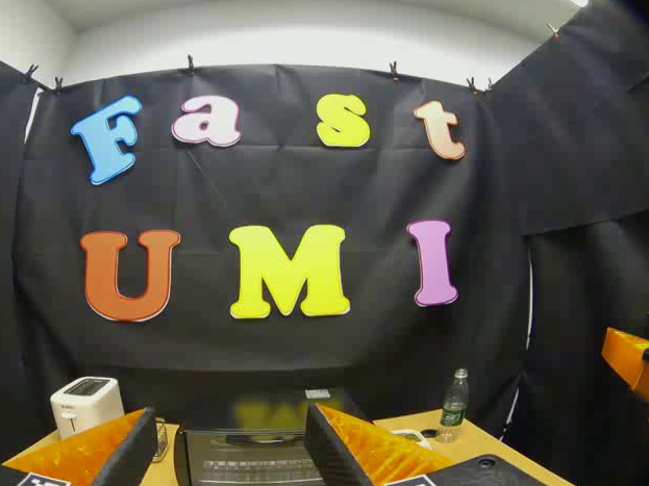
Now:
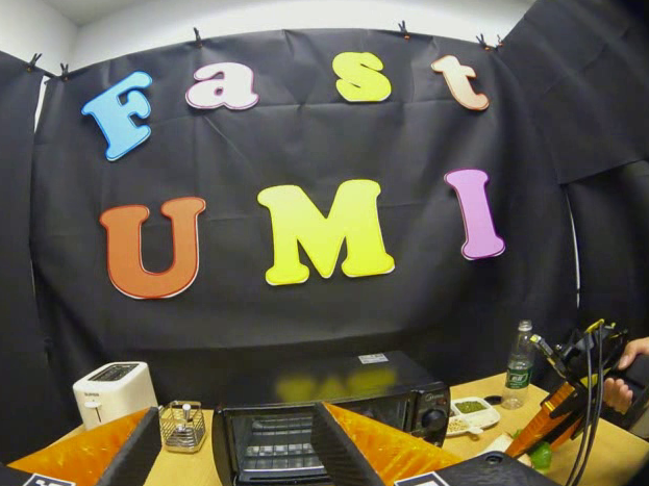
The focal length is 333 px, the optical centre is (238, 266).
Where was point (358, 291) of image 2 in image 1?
[314, 329]
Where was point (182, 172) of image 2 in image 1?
[161, 203]
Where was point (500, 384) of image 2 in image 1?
[435, 420]
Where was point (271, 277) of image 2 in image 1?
[235, 310]
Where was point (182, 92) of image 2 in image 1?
[169, 122]
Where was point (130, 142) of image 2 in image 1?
[115, 168]
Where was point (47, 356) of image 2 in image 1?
[23, 368]
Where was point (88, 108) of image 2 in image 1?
[77, 128]
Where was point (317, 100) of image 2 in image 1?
[296, 142]
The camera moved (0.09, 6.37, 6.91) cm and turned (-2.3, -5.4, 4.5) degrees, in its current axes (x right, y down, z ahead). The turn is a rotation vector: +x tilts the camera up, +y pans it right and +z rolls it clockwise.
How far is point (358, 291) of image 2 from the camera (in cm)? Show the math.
In image 1: (314, 329)
Lens distortion: too large to triangulate
Estimated depth ~ 76.7 cm
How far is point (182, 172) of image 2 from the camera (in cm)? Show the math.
In image 1: (161, 203)
Lens distortion: too large to triangulate
Estimated depth ~ 87.1 cm
